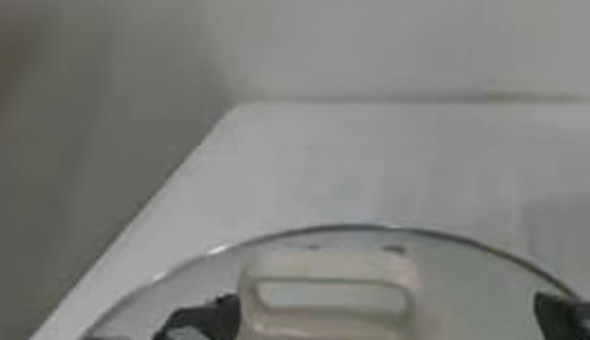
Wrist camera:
**the surface at 512,104 further from lens than the surface at 86,320
True or false?**
true

**the surface at 557,235 further from lens than the surface at 97,229
True or false?**
false

**the surface at 376,115 further from lens than the surface at 517,220
True or false?**
true

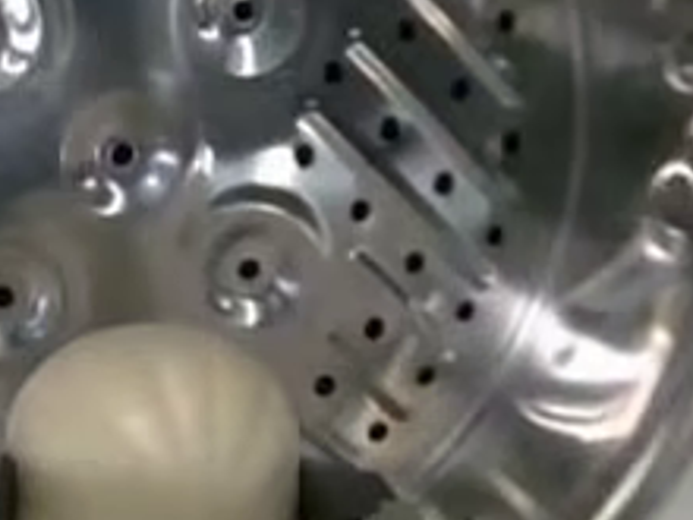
**the surface at 70,140 further from lens than the surface at 389,439
True or false?**
false

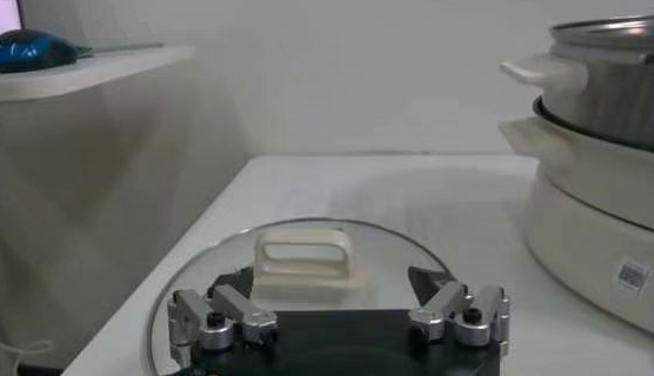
**the surface at 286,341 further from lens than the surface at 475,121
True or false?**
false

